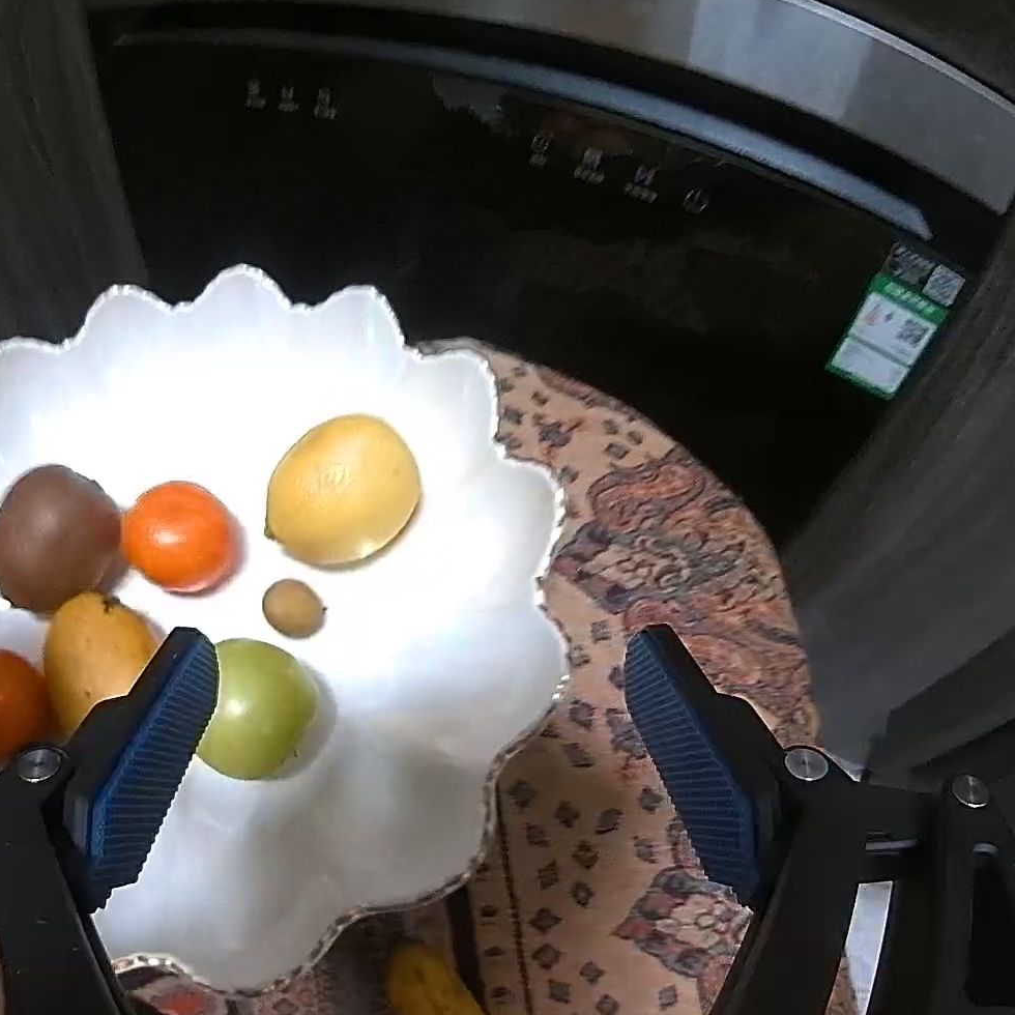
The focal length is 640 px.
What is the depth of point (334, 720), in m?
0.223
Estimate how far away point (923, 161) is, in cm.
18.9
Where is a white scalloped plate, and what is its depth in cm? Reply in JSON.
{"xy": [223, 339], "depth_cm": 28.5}
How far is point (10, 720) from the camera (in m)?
0.182
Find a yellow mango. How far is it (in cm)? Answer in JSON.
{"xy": [95, 654], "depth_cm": 19.6}
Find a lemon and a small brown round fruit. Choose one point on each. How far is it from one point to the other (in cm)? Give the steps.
Lemon: pixel (342, 489), depth ≈ 23.0 cm
Small brown round fruit: pixel (294, 605), depth ≈ 23.3 cm
Difference across the image ≈ 4.8 cm
Depth difference = 23.3 - 23.0 = 0.3 cm
Distance = √(difference across the image² + depth difference²) = √(4.8² + 0.3²) = 4.8 cm
